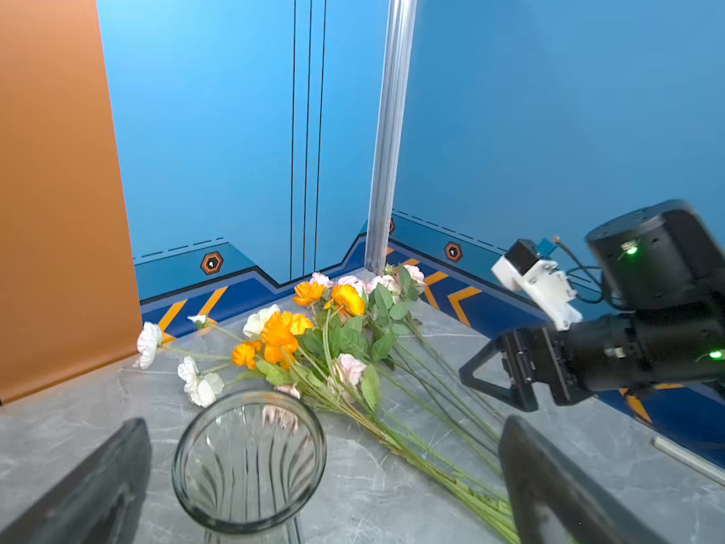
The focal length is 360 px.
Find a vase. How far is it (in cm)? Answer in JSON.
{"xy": [248, 466], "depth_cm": 27.7}
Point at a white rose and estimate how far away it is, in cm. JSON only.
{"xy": [248, 327], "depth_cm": 62.2}
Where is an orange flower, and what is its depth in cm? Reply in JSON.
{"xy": [309, 292], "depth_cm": 65.0}
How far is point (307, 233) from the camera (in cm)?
84.9
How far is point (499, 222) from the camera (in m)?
0.736
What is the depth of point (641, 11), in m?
0.519
